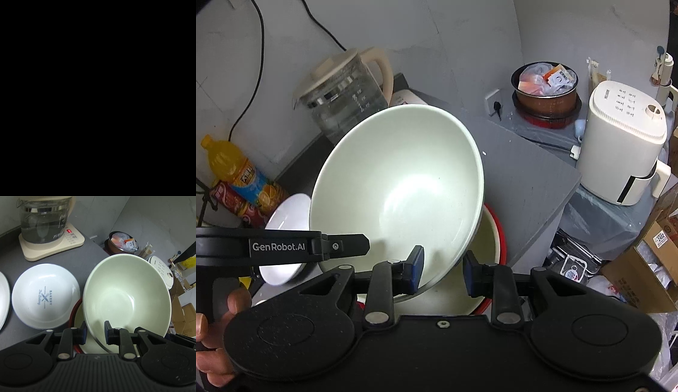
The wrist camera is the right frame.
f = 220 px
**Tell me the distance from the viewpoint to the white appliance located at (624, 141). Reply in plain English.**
From the viewpoint of this photo, the white appliance located at (624, 141) is 32.2 centimeters away.

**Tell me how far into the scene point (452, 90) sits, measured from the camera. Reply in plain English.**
The estimated depth of point (452, 90) from the camera is 69.1 centimeters.

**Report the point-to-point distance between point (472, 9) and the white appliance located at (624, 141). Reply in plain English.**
Going straight from point (472, 9) to the white appliance located at (624, 141) covers 59.6 centimeters.

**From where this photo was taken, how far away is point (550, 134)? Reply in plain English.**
As far as I can tell, point (550, 134) is 63.7 centimeters from the camera.

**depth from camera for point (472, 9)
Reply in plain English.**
The depth at point (472, 9) is 52.7 centimeters.

